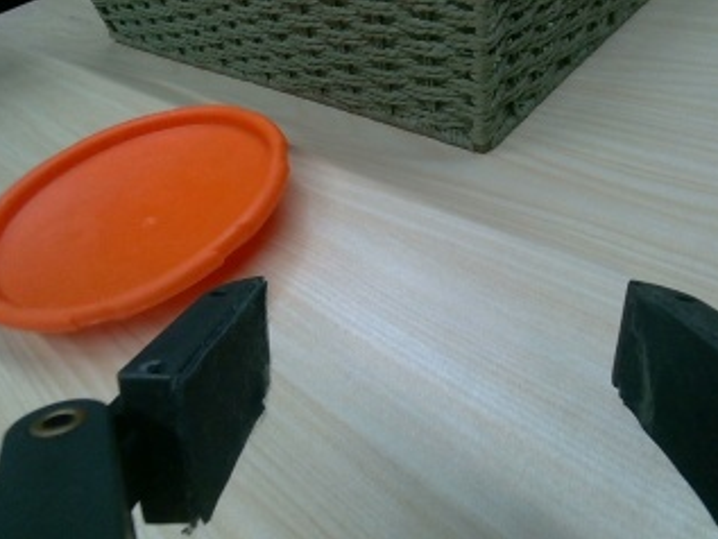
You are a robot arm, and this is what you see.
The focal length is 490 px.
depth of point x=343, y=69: 11 in.
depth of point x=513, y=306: 7 in.
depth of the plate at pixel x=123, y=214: 10 in.
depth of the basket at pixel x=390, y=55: 9 in.
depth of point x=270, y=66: 12 in.
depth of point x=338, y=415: 6 in.
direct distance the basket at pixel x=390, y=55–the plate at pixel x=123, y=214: 6 in.
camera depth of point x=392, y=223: 9 in.
